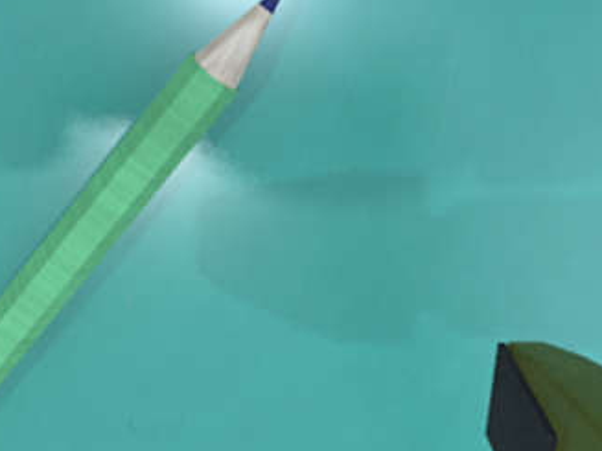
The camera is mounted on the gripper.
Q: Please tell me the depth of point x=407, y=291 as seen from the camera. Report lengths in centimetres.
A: It's roughly 16.0cm from the lens.
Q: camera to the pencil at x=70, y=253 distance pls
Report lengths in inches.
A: The pencil at x=70, y=253 sits about 5.7in away.
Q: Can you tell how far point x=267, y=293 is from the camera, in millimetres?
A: Around 160mm.
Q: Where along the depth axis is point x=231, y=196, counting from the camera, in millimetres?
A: Its depth is about 151mm.
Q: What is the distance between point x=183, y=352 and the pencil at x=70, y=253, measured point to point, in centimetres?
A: Roughly 3.5cm in a straight line.
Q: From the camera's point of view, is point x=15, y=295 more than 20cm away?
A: No
